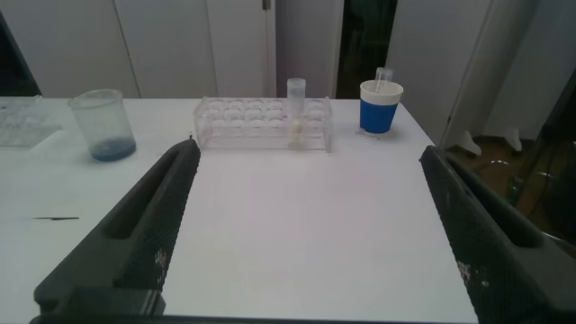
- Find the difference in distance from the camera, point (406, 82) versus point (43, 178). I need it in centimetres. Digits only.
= 110.3
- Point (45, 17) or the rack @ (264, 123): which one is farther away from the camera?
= point (45, 17)
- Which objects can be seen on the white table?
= Clear beaker, tube racks, a tube, blue and white cup, thin dark stick-like object
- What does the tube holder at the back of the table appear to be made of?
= Clear plastic
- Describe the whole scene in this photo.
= Two dark gripper fingers reach over a white tabletop from either side. Along the back of the table are a clear beaker, a transparent rack holding a tube, and a blue and white cup with clear items sticking out of it. Pale panels or cabinet doors stand behind the table, and a dim brown floor shows at the right.
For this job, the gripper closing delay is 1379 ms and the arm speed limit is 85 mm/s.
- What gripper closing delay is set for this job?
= 1379 ms
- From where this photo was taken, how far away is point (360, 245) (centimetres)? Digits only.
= 35.1
